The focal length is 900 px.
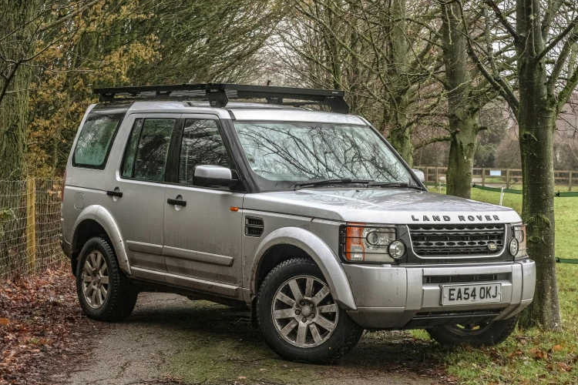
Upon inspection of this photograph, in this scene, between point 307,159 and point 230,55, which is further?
point 230,55

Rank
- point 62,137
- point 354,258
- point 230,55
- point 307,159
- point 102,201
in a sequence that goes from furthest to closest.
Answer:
point 230,55
point 62,137
point 102,201
point 307,159
point 354,258

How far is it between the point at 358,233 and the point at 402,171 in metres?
1.92

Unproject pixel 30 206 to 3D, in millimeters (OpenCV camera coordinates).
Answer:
(-3762, 207, 13072)

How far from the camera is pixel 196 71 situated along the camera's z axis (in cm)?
2292

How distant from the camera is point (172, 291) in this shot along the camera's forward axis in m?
8.39

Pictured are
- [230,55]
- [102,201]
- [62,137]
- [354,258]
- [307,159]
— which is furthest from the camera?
[230,55]

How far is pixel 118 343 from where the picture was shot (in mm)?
7917

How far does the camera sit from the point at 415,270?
637cm

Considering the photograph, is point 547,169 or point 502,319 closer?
point 502,319

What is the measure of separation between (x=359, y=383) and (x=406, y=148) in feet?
37.2

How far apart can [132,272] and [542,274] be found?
13.4 ft

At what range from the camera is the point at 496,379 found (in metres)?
6.33

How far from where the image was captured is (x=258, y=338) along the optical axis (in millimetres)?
8081

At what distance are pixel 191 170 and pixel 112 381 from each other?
234 cm

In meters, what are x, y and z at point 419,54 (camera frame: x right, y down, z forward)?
(2.51, -2.65, 17.23)

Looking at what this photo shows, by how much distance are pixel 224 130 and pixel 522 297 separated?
112 inches

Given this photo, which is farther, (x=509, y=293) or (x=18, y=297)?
(x=18, y=297)

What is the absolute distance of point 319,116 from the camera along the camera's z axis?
823cm

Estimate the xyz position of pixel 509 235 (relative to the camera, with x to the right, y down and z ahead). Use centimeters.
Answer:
(171, 33, 696)

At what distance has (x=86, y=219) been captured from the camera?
9267mm

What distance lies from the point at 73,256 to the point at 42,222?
178 inches

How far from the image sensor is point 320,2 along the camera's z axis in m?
13.7
